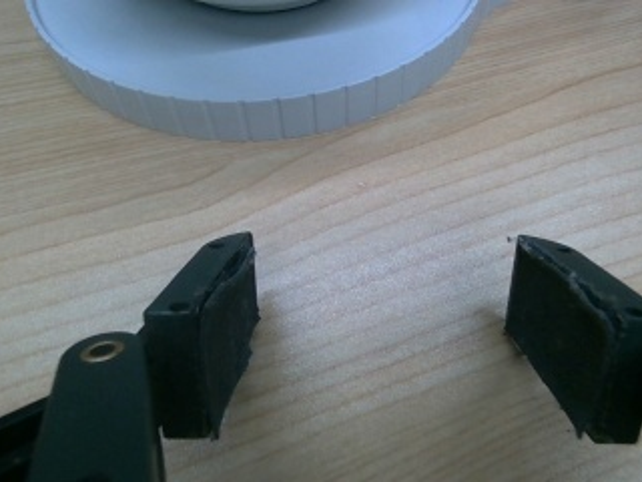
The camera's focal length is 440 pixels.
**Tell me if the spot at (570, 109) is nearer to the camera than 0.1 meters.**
No.

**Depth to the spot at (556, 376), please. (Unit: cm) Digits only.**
7.5

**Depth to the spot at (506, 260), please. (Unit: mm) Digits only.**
112

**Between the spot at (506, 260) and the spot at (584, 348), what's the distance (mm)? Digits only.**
47

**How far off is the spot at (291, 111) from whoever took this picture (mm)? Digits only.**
129

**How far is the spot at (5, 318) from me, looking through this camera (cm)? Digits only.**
11.0

